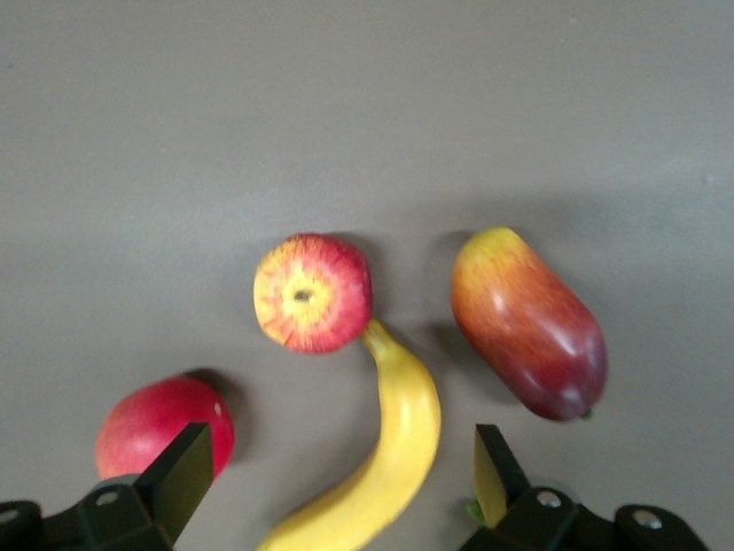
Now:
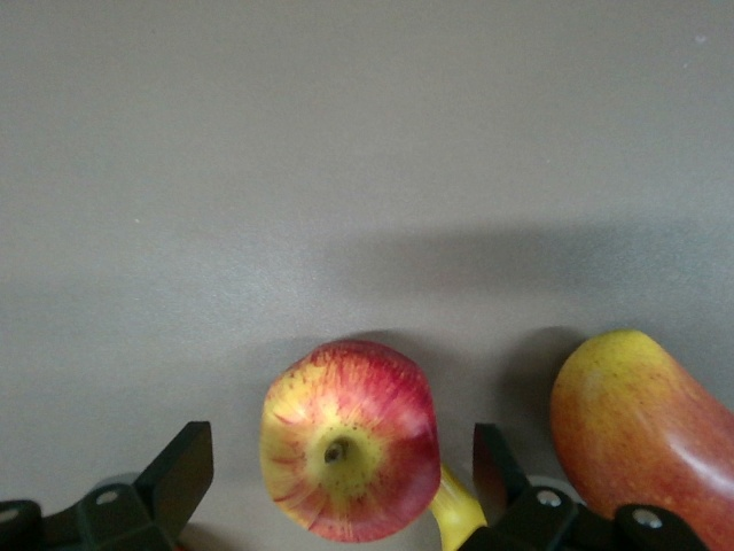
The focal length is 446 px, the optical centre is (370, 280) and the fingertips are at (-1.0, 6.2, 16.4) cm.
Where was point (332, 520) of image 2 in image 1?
[299, 336]
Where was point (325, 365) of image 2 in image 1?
[295, 241]
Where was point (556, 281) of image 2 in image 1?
[464, 198]
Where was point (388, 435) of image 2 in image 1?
[333, 284]
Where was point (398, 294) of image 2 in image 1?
[353, 206]
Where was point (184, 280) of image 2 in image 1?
[198, 195]
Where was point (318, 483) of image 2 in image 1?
[290, 314]
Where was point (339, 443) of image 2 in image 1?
[303, 288]
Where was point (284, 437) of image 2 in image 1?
[269, 285]
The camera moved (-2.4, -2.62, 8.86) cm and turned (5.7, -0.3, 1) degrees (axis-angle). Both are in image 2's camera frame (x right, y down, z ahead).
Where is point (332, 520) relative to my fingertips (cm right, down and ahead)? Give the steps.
Same point in image 1: (299, 336)
Lens distortion: small
Corrected for the turn = (299, 336) rotated by (-5.7, 0.3, -1) degrees = (302, 383)
Disparity in y = 383 − 520 = -137 px
Pixels from centre = 383 − 280 = 103 px
Depth = (focal length × move down − pixels from centre × move ahead) ÷ disparity = (446 × (-2.62) − 103 × 8.86) ÷ (-137) = (-1168.52 − 912.58) ÷ (-137) = -2081.1 ÷ (-137) = 15.2 cm
Right of the camera = (x − centre x) × depth ÷ focal length = (332 − 370) × 15.2 ÷ 446 = -1.3 cm
Down from the camera = (y − centre y) × depth ÷ focal length = (520 − 280) × 15.2 ÷ 446 = 8.2 cm
From the fingertips = (right, down, depth) − fingertips = (-1.3, 8.2, 15.2) − (-1.0, 6.2, 16.4) = (-0.3, 2.0, -1.2) cm
Is that point where the fingertips would close? no
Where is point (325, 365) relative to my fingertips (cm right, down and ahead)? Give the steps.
Same point in image 1: (295, 241)
Lens distortion: small
Corrected for the turn = (295, 241) rotated by (-5.7, 0.3, -1) degrees = (297, 287)
Disparity in y = 287 − 365 = -78 px
Pixels from centre = 287 − 280 = 7 px
Depth = (focal length × move down − pixels from centre × move ahead) ÷ disparity = (446 × (-2.62) − 7 × 8.86) ÷ (-78) = (-1168.52 − 62.02) ÷ (-78) = -1230.54 ÷ (-78) = 15.8 cm
Right of the camera = (x − centre x) × depth ÷ focal length = (325 − 370) × 15.8 ÷ 446 = -1.6 cm
Down from the camera = (y − centre y) × depth ÷ focal length = (365 − 280) × 15.8 ÷ 446 = 3.0 cm
From the fingertips = (right, down, depth) − fingertips = (-1.6, 3.0, 15.8) − (-1.0, 6.2, 16.4) = (-0.6, -3.2, -0.6) cm
Is that point where the fingertips would close? no
